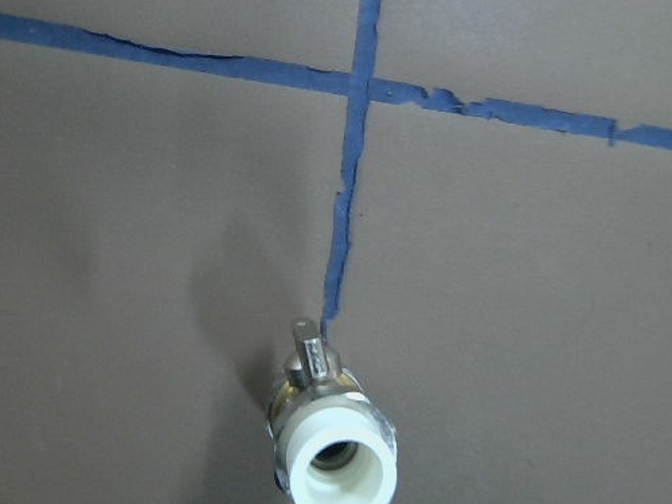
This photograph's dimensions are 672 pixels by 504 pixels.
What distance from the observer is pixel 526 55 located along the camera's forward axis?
288 millimetres

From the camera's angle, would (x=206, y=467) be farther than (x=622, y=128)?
No

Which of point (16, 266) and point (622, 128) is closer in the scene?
point (16, 266)

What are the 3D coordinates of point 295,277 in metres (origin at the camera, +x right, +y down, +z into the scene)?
(-0.018, 0.011, 0.277)

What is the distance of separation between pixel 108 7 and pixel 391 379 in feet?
0.658

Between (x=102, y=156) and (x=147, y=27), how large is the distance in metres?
0.057

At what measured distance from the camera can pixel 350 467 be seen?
8.08 inches

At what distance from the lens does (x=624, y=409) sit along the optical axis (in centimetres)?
30.5

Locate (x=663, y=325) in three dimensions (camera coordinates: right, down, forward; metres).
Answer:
(0.163, 0.037, 0.306)

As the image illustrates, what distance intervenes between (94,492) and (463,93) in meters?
0.238

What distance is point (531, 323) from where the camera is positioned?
0.296 m

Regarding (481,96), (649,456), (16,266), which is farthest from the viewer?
(649,456)

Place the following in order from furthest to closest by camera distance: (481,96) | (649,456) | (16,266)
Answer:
(649,456) → (481,96) → (16,266)

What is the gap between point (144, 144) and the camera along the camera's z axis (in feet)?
0.869

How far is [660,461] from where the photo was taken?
0.310m

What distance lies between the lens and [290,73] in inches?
10.71

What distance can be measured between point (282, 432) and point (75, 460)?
0.114 metres

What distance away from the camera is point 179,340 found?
27.1cm

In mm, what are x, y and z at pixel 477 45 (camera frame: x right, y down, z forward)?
(65, -95, 284)

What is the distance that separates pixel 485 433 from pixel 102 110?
0.734 ft

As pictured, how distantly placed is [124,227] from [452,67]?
6.32 inches

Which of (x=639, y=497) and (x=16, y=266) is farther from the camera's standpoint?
(x=639, y=497)

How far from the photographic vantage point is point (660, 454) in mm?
310
